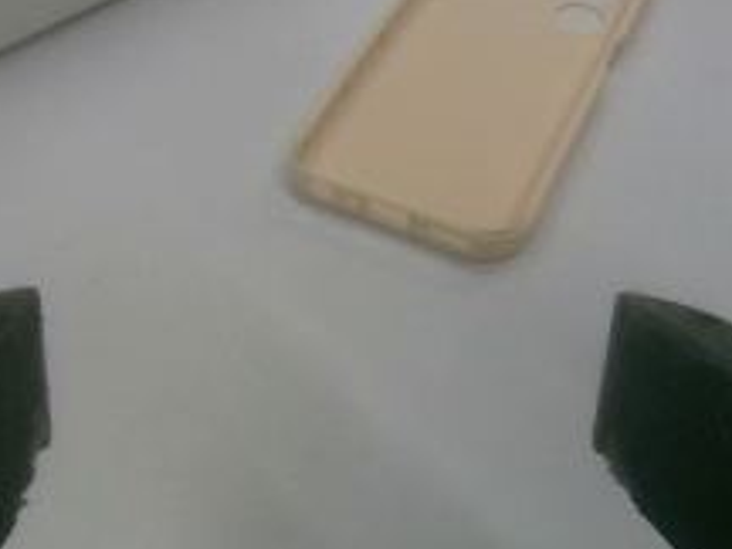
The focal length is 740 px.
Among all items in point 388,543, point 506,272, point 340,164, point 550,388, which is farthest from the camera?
point 340,164

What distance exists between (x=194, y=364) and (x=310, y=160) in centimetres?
8.3

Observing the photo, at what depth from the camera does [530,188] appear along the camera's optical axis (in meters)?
0.243

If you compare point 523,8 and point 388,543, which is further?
point 523,8

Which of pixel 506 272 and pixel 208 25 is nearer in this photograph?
pixel 506 272

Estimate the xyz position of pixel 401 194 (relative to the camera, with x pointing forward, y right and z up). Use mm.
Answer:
(240, 10, 25)

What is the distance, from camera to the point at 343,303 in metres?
0.216

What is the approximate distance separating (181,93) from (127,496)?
15.2cm

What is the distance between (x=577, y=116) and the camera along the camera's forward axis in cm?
25.7

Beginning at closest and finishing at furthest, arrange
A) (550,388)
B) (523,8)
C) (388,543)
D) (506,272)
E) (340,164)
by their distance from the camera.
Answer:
(388,543) < (550,388) < (506,272) < (340,164) < (523,8)

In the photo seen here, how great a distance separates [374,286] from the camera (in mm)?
220

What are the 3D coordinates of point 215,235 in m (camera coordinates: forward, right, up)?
(0.229, -0.048, 0.012)

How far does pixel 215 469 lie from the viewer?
0.607 feet

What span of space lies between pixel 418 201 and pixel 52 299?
0.388ft

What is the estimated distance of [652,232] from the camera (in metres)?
0.235

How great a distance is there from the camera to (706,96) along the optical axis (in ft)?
0.888

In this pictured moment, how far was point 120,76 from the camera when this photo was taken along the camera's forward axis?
0.888 feet

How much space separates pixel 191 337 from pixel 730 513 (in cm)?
15.3

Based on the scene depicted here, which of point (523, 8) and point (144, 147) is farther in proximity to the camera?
point (523, 8)

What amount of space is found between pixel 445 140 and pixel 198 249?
0.091 m

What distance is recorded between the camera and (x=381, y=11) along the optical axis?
0.296 m

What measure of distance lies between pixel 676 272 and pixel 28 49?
0.807 ft

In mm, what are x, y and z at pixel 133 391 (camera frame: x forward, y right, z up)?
(196, -64, -32)
